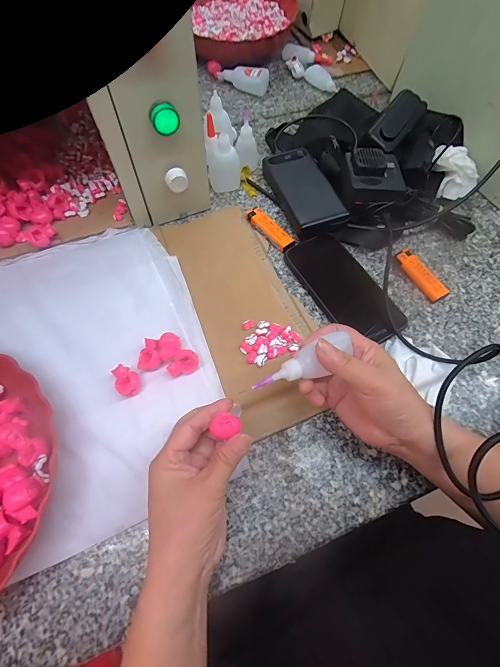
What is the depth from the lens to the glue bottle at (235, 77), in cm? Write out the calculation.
Opposite edges: (207, 69), (269, 77)
True span parallel to the image plane ≈ 11.5 cm
Span in the image = sqrt((269 - 207)^2 + (77 - 69)^2) = 63 px
Focal length ≈ 330 px
Depth = focal length * true span / span in the image = 330 * 11.5 / 63 = 60.2 cm
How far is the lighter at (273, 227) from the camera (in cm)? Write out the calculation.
Opposite edges: (248, 209), (289, 247)
True span parallel to the image plane ≈ 7.6 cm
Span in the image = sqrt((289 - 248)^2 + (247 - 209)^2) = 56 px
Depth = focal length * true span / span in the image = 330 * 7.6 / 56 = 44.8 cm
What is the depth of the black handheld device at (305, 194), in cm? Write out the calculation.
Opposite edges: (283, 152), (327, 232)
True span parallel to the image plane ≈ 13.0 cm
Span in the image = sqrt((327 - 283)^2 + (232 - 152)^2) = 91 px
Depth = focal length * true span / span in the image = 330 * 13.0 / 91 = 47.1 cm
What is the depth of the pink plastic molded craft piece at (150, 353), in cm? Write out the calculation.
Opposite edges: (149, 338), (149, 371)
True span parallel to the image plane ≈ 3.5 cm
Span in the image = 371 - 338 = 33 px
Depth = focal length * true span / span in the image = 330 * 3.5 / 33 = 35.0 cm
